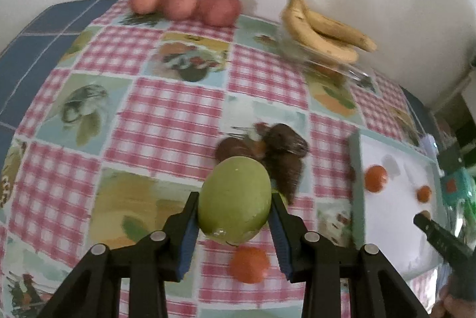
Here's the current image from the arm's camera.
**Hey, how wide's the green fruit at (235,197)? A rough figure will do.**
3 cm

